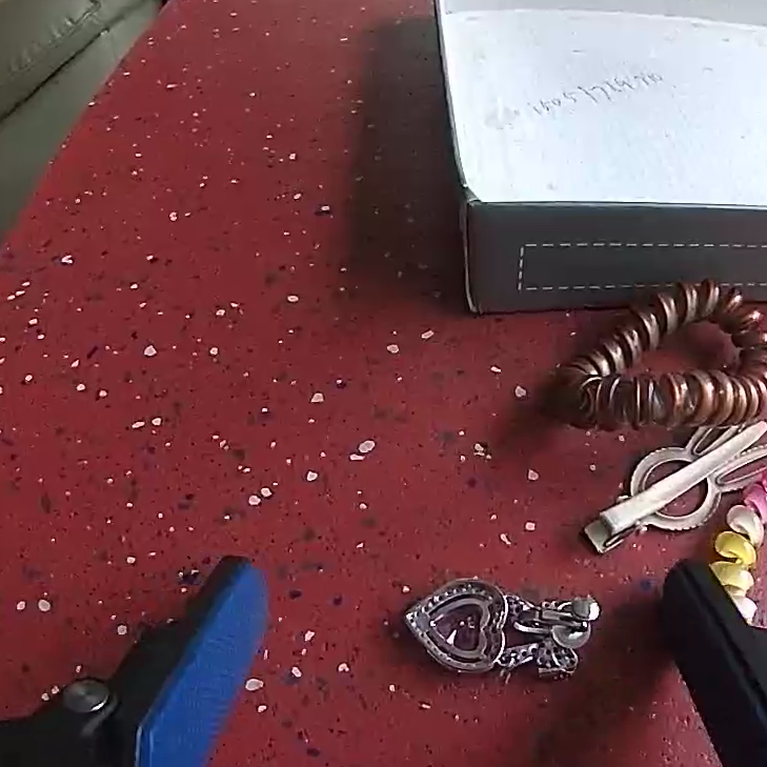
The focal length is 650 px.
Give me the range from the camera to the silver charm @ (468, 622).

0.117 meters

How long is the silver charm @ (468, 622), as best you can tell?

0.034 meters

